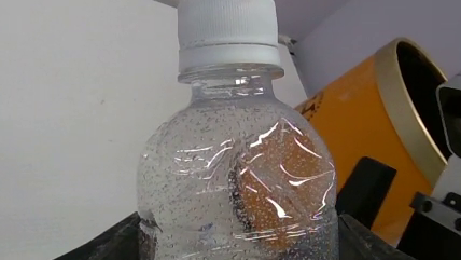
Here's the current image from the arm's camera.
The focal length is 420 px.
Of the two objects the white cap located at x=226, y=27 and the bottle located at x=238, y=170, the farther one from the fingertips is the white cap.
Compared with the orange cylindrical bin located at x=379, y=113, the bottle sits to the left in the photo.
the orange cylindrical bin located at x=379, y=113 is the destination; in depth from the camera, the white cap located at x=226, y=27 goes farther
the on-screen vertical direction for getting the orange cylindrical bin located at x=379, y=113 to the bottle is down
